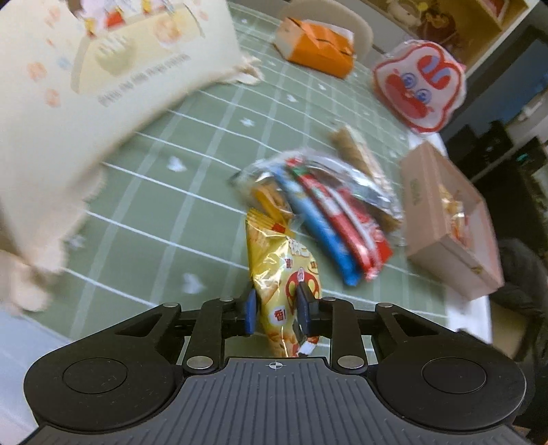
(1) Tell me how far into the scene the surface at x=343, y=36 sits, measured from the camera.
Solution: 40.6cm
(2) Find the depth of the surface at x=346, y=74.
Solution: 46.4cm
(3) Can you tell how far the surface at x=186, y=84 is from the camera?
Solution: 23.4cm
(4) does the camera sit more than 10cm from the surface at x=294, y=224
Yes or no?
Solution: Yes
